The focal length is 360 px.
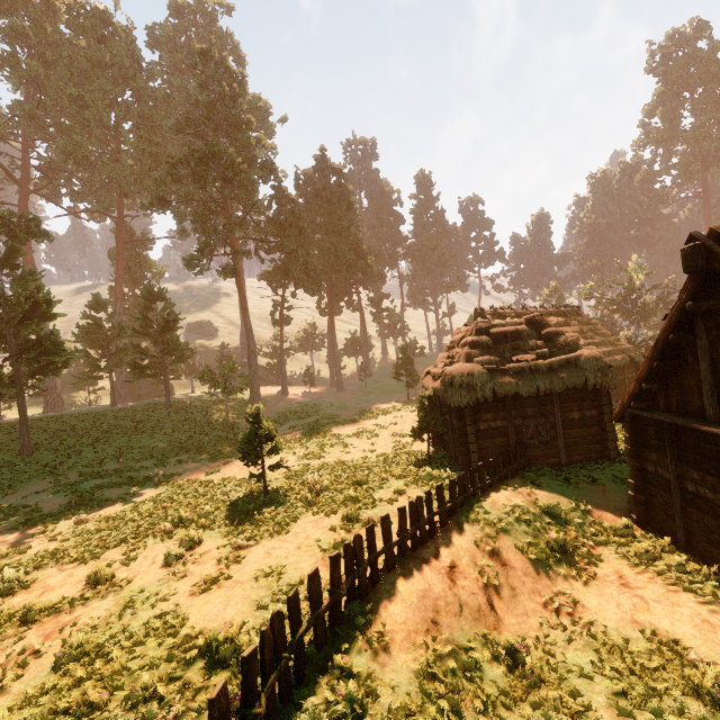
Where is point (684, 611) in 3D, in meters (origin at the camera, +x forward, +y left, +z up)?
(7.66, -6.91, -5.35)

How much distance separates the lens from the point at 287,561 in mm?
8930

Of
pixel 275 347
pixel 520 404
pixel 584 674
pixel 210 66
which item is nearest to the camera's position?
pixel 584 674

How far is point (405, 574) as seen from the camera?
805 centimetres

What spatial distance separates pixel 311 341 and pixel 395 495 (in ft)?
165

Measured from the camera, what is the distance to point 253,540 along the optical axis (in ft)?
34.3

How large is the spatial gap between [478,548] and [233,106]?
4275 cm

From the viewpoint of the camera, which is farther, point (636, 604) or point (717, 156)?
point (717, 156)

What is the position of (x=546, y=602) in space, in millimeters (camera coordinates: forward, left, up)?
(8289, -4287, -5582)

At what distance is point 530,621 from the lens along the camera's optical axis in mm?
7789

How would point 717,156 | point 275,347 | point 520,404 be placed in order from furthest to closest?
1. point 717,156
2. point 275,347
3. point 520,404

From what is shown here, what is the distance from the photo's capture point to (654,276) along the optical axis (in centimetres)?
7225

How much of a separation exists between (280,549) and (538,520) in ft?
24.4

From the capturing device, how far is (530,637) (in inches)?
293

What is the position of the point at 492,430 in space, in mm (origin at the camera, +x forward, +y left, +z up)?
(14984, -5502, -2927)

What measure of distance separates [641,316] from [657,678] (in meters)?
47.5

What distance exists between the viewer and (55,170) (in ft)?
143

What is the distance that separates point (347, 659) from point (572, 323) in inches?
1113

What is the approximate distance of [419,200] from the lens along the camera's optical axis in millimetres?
63844

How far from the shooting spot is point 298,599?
572cm

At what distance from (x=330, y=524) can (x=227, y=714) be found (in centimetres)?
691

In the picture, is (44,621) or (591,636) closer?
(591,636)
